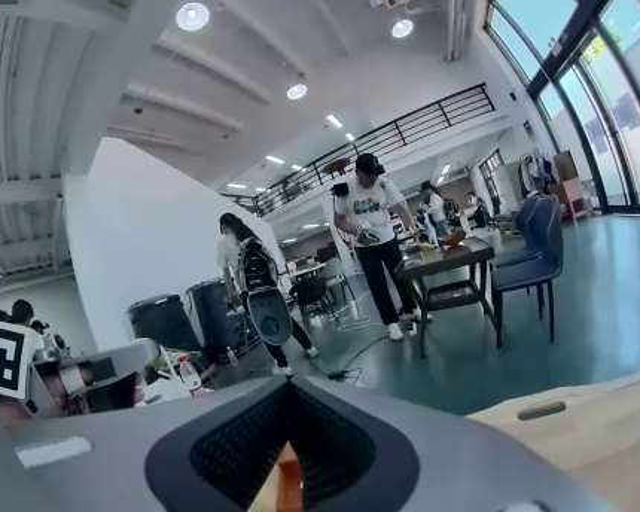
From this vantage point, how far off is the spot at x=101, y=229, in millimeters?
1700 millimeters from the camera.
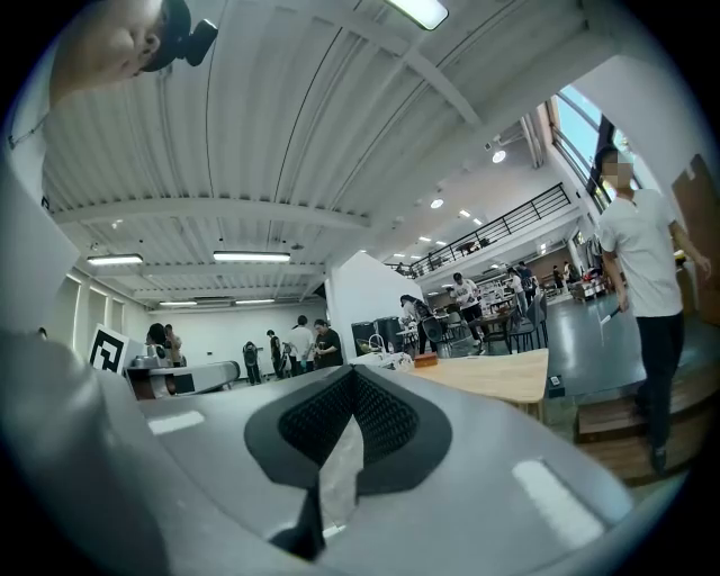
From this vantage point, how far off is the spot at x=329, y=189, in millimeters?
1848 millimeters from the camera.
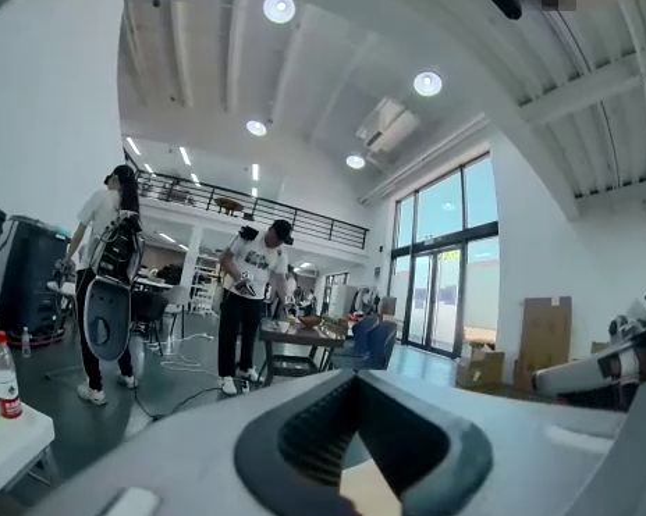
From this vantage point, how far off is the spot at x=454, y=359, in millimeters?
3327 millimeters from the camera.
